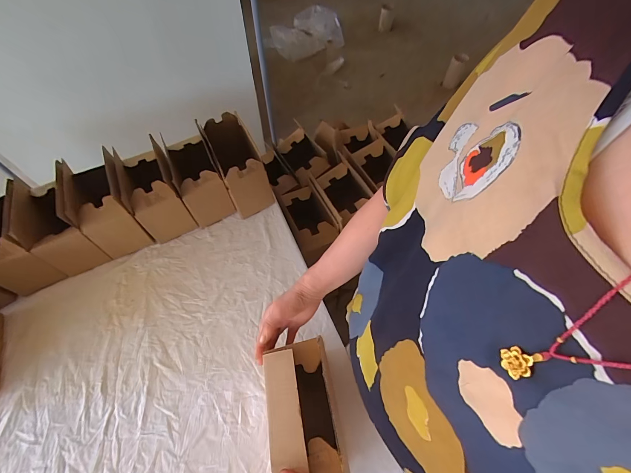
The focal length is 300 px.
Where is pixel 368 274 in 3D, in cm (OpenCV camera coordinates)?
(7.3, 5.4, 42.4)

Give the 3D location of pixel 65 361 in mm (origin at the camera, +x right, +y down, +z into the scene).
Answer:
(-538, 270, 613)

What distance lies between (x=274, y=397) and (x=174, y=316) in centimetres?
34.0

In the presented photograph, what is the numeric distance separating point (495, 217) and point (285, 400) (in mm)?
402

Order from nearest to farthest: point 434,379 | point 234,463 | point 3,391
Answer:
point 434,379 < point 234,463 < point 3,391

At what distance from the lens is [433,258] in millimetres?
245

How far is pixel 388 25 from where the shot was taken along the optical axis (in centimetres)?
232.3

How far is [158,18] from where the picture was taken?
864 millimetres

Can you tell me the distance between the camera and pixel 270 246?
76.3cm

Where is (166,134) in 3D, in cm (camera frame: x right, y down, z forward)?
(-57.3, -38.8, 111.6)

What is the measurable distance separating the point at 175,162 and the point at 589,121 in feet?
2.678

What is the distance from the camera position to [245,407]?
0.566 metres

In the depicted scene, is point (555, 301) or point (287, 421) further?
point (287, 421)

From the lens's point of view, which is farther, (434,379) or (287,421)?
(287,421)

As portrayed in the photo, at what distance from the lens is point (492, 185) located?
0.203 metres

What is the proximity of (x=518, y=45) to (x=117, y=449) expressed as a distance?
2.607ft

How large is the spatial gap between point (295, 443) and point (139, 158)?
2.454 feet

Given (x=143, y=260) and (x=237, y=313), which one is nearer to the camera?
(x=237, y=313)

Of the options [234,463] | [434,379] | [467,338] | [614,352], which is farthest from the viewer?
[234,463]

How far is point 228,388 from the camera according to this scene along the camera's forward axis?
0.582m

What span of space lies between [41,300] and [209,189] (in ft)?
1.607

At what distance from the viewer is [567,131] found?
0.167 metres

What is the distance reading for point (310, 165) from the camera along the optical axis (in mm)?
1038
